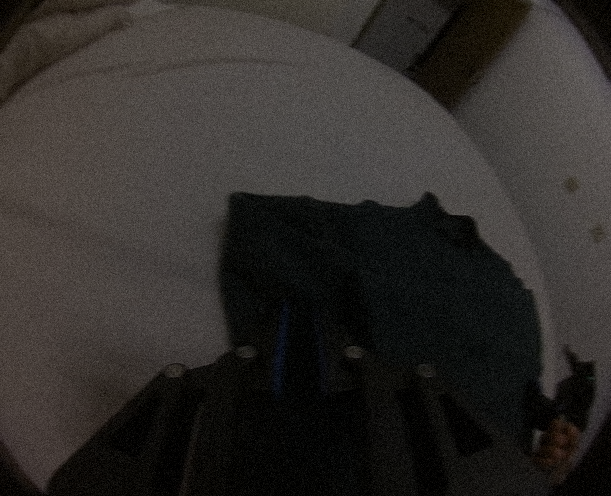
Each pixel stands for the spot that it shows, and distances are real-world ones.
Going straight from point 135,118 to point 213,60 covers 13.3 cm.
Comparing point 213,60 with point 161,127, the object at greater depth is point 213,60.
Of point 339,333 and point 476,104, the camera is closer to point 339,333.
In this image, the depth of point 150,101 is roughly 11.3 cm.
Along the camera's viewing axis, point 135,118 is 10.1 cm out.
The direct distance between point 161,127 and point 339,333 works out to 14.4 cm.
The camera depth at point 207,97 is 13.5 cm.
